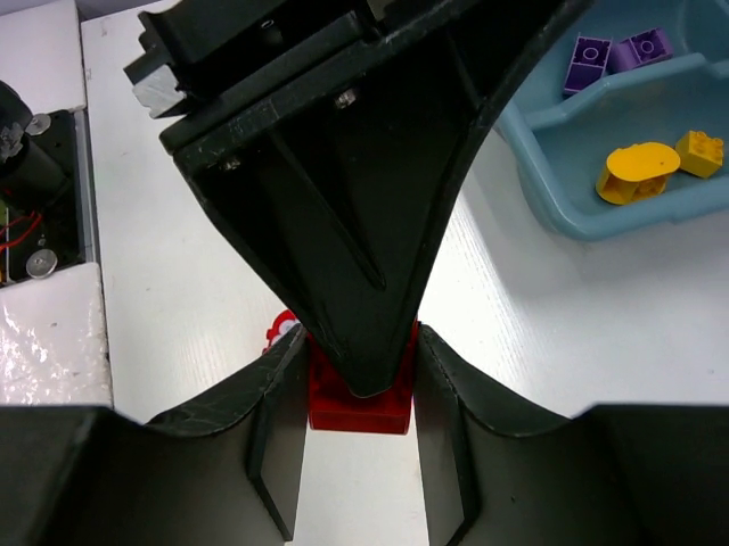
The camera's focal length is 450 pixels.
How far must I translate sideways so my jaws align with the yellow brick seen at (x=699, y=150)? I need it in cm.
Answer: 30.4 right
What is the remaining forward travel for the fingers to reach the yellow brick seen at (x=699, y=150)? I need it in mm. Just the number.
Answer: 265
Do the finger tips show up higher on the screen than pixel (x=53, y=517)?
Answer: yes
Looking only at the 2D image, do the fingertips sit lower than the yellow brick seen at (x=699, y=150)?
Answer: yes
